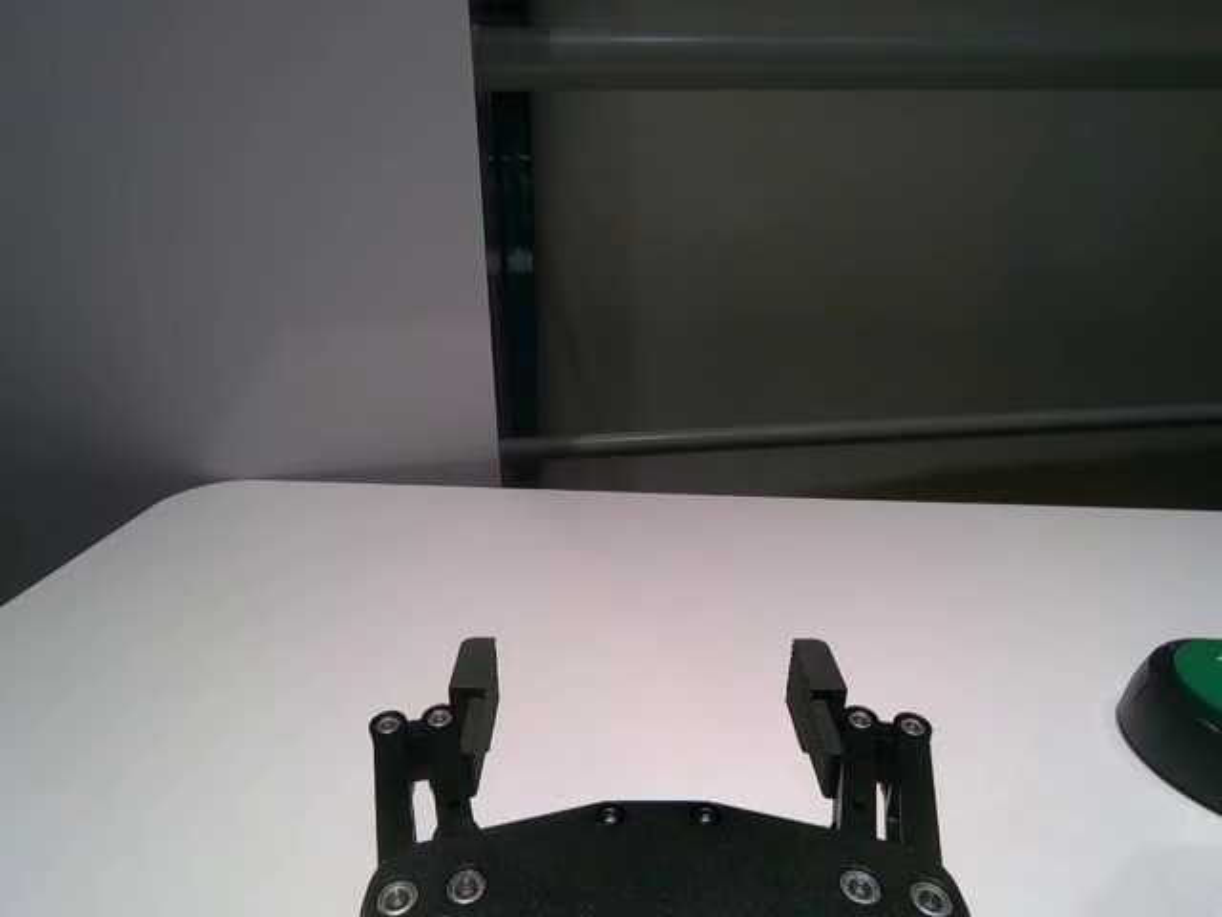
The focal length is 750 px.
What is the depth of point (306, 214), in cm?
50.8
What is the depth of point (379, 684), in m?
0.351
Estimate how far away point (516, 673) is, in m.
0.357
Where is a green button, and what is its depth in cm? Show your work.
Position in the image: (1182, 698)
Edges: (1168, 642), (1168, 784)
Apparent size = 784 - 642 = 142 px
True size: about 6.0 cm
Depth = focal length * true size / apparent size = 750 * 6.0 / 142 = 31.7 cm
